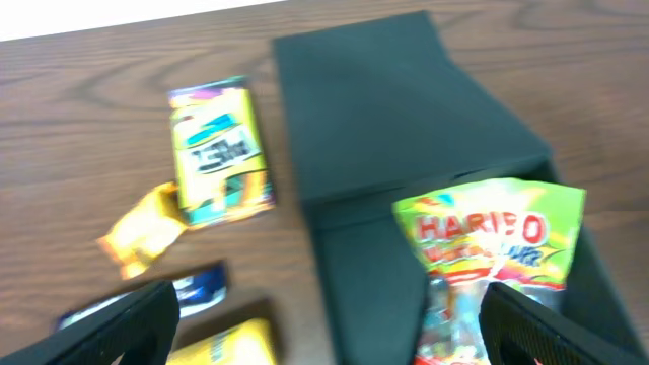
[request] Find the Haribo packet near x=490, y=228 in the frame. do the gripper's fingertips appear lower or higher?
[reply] lower
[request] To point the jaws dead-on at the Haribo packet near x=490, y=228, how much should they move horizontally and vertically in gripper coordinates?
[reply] right 0.13 meters, down 0.08 meters
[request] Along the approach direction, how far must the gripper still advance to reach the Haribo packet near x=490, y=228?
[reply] 0.15 meters
